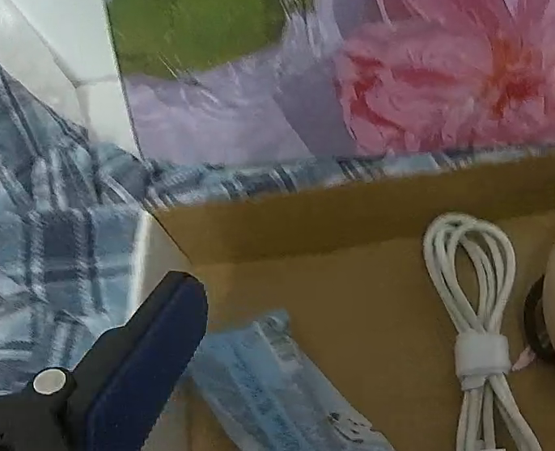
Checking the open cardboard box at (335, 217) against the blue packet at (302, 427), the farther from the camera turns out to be the open cardboard box.
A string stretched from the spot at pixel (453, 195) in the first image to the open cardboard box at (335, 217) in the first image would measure 1.8 inches.
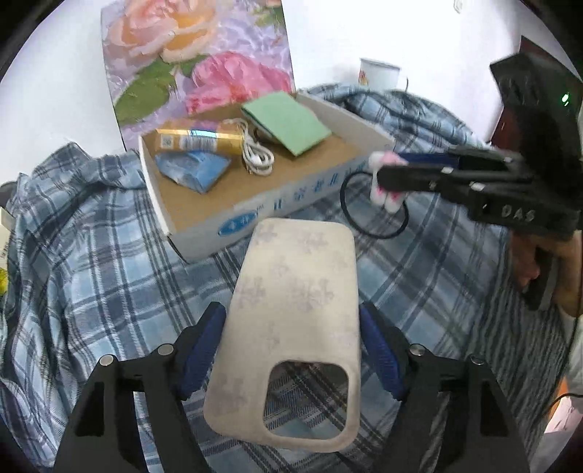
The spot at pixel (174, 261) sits 6.5 inches from the camera.
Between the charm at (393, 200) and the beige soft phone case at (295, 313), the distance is 3.9 inches.
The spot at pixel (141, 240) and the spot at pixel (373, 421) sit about 9.0 inches from each other.
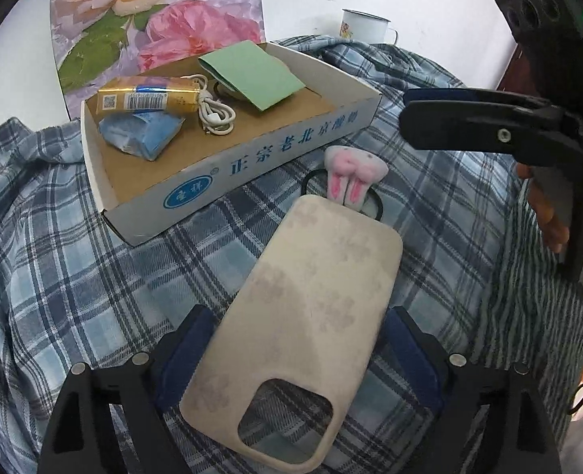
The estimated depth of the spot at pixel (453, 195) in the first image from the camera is 7.2 inches.
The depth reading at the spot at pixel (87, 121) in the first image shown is 12.6 inches.
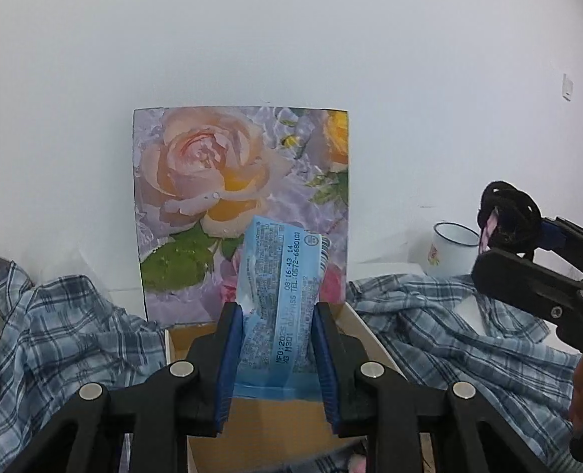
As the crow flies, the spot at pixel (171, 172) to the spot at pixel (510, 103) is 31.5 inches.
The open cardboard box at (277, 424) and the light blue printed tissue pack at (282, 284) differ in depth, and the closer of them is the light blue printed tissue pack.
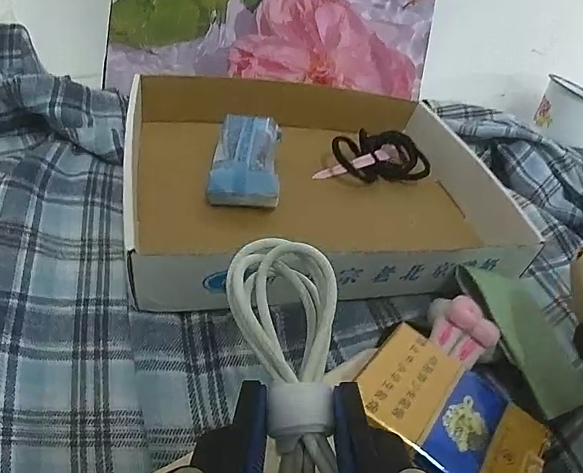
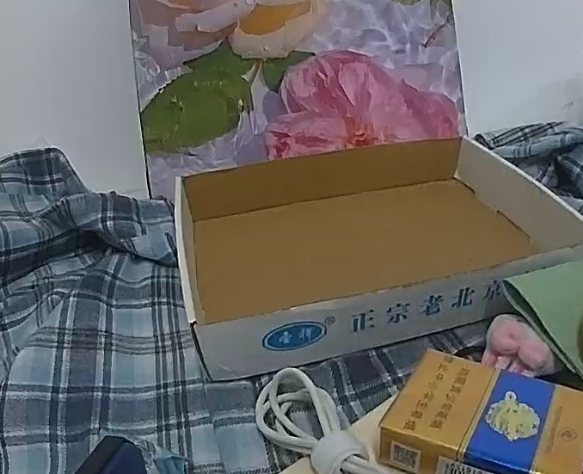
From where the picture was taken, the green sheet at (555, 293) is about 9.5 inches away.
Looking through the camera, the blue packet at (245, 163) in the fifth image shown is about 9.8 inches away.
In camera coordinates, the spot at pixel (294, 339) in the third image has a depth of 4.1 inches.
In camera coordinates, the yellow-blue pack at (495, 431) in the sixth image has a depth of 6.8 inches.
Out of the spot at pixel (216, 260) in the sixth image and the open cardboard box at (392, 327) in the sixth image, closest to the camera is the open cardboard box at (392, 327) in the sixth image.
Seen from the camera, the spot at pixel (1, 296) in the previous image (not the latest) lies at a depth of 7.1 inches.
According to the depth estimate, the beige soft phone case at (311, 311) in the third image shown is 4.4 inches from the camera.
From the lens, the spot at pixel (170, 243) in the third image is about 5.3 inches away.
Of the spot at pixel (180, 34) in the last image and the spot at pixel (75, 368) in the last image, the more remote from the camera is the spot at pixel (180, 34) in the last image.
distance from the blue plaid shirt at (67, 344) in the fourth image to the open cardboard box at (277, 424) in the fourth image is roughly 10.2 inches
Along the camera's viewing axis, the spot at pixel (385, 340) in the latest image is 10.6 inches out.
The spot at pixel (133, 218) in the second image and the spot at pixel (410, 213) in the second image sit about 10.8 inches from each other.
